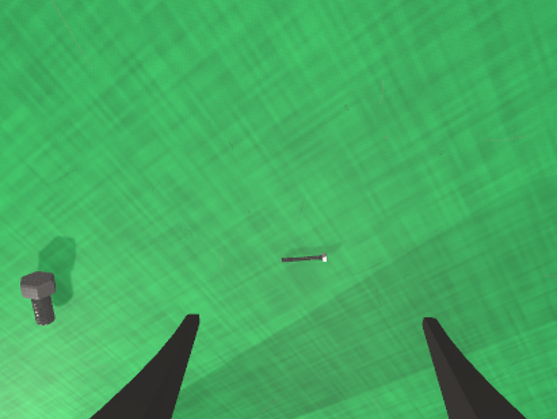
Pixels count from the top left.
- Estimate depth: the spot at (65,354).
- 25.1 cm
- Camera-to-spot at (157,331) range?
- 23.7 cm
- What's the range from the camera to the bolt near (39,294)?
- 21.3 cm
